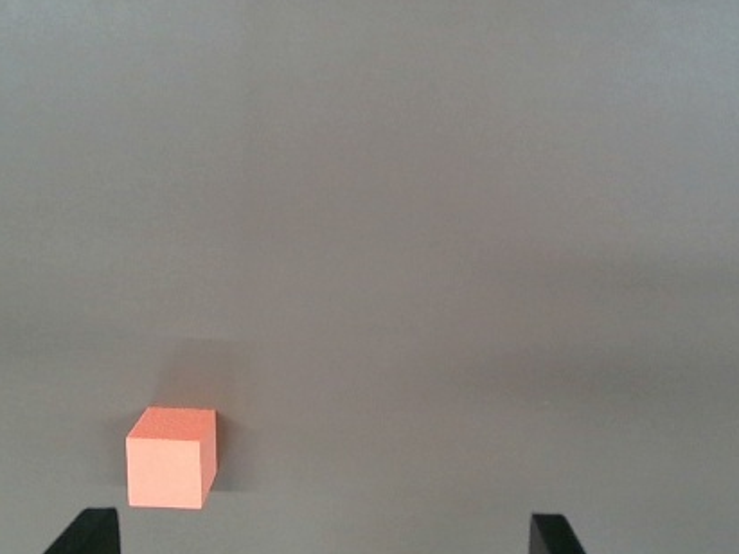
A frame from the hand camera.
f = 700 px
> Is it true that the orange block at pixel (169,445) is anywhere but the right half of the image?
yes
> After a vertical cut through the gripper's center, which piece, right or left, should I keep to get rid of the orange block at pixel (169,445)?
right
